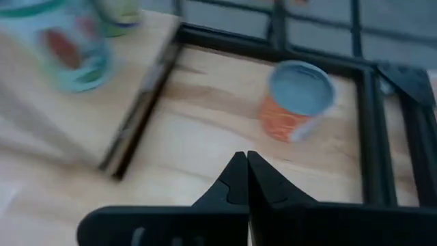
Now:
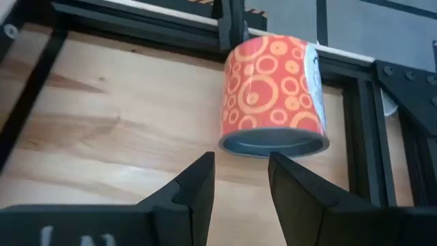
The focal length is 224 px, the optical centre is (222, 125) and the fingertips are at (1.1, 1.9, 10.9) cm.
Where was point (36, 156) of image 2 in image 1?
[171, 102]
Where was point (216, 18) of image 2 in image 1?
[271, 35]
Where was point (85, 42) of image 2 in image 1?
[194, 48]
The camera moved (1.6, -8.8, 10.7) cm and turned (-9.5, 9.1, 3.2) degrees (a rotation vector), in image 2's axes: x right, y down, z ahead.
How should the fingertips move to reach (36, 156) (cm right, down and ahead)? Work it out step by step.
Same point in image 1: (171, 102)
Lens distortion: small
Without the rotation = (171, 102) rotated by (9.5, -9.1, -3.2) degrees = (127, 65)
Parallax in x = 127 - 36 = 91 px
Pixels from centre = 127 - 222 = -95 px
Depth = (focal length * move right - pixels from centre * move ahead) / parallax = (224 * 1.6 - (-95) * 10.7) / 91 = (358.4 - (-1016.5)) / 91 = 1374.9 / 91 = 15.1 cm
Right of the camera: about -12.7 cm
Down from the camera: about 2.1 cm
From the fingertips = (right, down, depth) - fingertips = (-12.7, 2.1, 15.1) - (1.1, 1.9, 10.9) = (-13.8, 0.2, 4.2) cm
Between the fingers? no
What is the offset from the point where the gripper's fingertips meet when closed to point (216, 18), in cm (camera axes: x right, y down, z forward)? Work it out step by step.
Same point in image 1: (271, 35)
Lens distortion: small
Without the rotation = (271, 35) rotated by (9.5, -9.1, -3.2) degrees = (231, -11)
Parallax in y = -11 - 18 = -29 px
Pixels from centre = -11 - 125 = -136 px
Depth = (focal length * move down - pixels from centre * move ahead) / parallax = (224 * (-8.8) - (-136) * 10.7) / (-29) = (-1971.2 - (-1455.2)) / (-29) = -516 / (-29) = 17.8 cm
Right of the camera = (x - centre x) * depth / focal length = (216 - 222) * 17.8 / 224 = -0.5 cm
Down from the camera = (y - centre y) * depth / focal length = (18 - 125) * 17.8 / 224 = -8.5 cm
From the fingertips = (right, down, depth) - fingertips = (-0.5, -8.5, 17.8) - (1.1, 1.9, 10.9) = (-1.6, -10.4, 6.9) cm
Between the fingers? no
